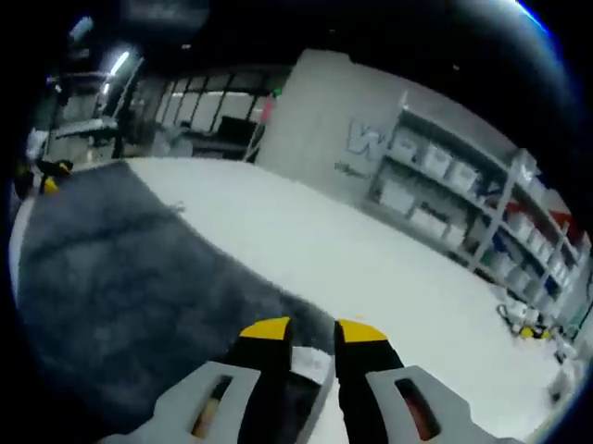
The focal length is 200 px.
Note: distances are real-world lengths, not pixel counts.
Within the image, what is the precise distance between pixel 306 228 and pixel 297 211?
11.7cm

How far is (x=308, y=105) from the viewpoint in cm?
247.5

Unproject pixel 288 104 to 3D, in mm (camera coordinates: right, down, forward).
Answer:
(-318, -1909, 2548)

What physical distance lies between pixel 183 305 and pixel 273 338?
12.8cm

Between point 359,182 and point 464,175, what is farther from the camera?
point 359,182

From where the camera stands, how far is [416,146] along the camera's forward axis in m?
1.78

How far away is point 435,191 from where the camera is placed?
7.190ft

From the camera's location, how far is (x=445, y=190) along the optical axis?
2132 millimetres

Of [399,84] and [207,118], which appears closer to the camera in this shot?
[399,84]

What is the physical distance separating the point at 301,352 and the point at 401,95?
3.00m

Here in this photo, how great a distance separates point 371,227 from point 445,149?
2191mm

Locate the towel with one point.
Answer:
(121, 278)

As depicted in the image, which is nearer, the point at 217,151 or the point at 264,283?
the point at 264,283

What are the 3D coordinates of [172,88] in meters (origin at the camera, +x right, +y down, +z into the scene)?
(-3.657, -3.801, 3.224)

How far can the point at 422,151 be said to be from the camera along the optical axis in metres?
1.77

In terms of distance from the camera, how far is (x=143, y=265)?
0.16m

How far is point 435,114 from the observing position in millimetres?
1908

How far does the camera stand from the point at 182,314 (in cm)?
14.2
